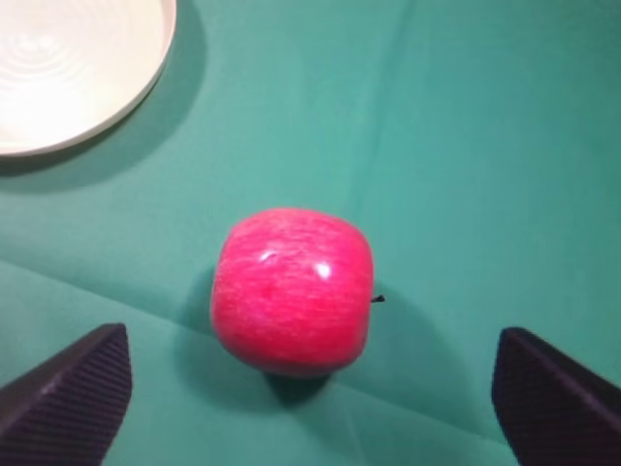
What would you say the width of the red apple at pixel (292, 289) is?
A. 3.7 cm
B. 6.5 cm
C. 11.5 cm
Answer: B
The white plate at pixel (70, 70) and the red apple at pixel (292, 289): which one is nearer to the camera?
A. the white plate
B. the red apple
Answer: B
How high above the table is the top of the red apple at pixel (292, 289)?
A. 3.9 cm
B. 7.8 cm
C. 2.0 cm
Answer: B
